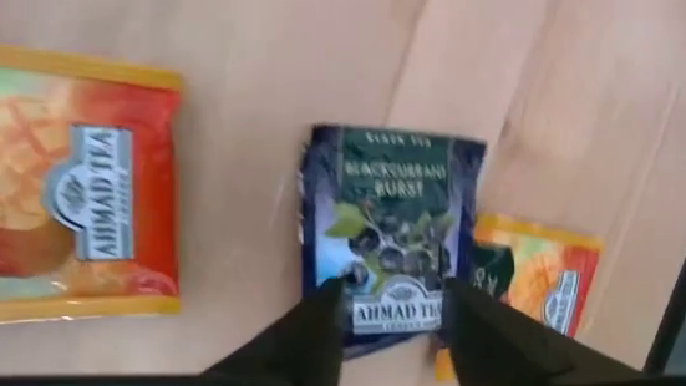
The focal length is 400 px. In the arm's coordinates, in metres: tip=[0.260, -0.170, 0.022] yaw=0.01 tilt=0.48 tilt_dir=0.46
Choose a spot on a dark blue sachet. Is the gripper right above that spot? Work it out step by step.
Dark blue sachet: pixel (392, 237)
Going straight down, the gripper lands at: (372, 284)
Gap right in the image ≈ 0.007 m
Gap up in the image ≈ 0.014 m
Image right, in the arm's axes = (cos(yaw), sin(yaw)) = (cos(0.01), sin(0.01)) = (1.000, 0.010)
Image up, in the arm's axes = (-sin(yaw), cos(yaw)) = (-0.010, 1.000)
Move = gap right × image right + gap up × image up = 0.007 × (1.000, 0.010) + 0.014 × (-0.010, 1.000) = (0.007, 0.014) m
New position = tip + move = (0.260, -0.170) + (0.007, 0.014) = (0.267, -0.156) m
Distance to move = √(0.007² + 0.014²) = 0.016 m
Lined up (within 0.02 m)? 0.016 < 0.02, so yes
